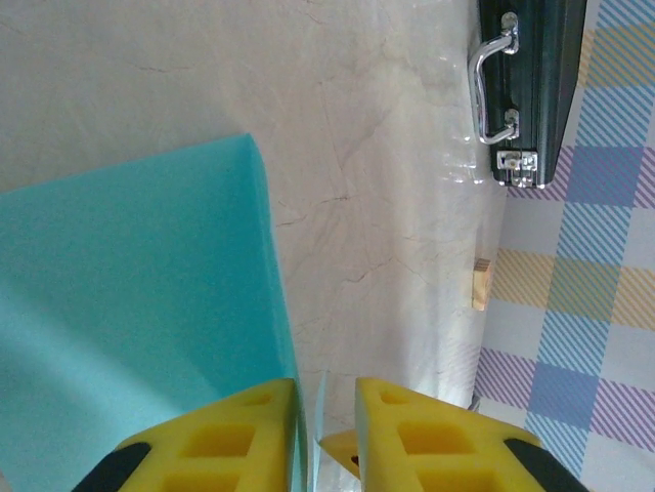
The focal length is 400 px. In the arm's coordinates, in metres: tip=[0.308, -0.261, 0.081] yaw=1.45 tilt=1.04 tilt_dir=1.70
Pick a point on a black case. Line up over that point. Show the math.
Black case: pixel (526, 82)
Going straight down, the gripper lands at: (155, 338)
Error right in the picture ≈ 0.364 m
Error up in the picture ≈ 0.116 m
Picture right, in the arm's axes = (cos(yaw), sin(yaw)) = (cos(1.45), sin(1.45)) = (0.121, 0.993)
Picture up, in the arm's axes = (-sin(yaw), cos(yaw)) = (-0.993, 0.121)
Move = error right × picture right + error up × picture up = 0.364 × (0.121, 0.993) + 0.116 × (-0.993, 0.121) = (-0.071, 0.375) m
Target = tip + move = (0.308, -0.261) + (-0.071, 0.375) = (0.237, 0.114) m
Length of the move = √((-0.071)² + 0.375²) = 0.382 m
Lined up before the move (within 0.02 m)? 0.382 ≥ 0.02, so no
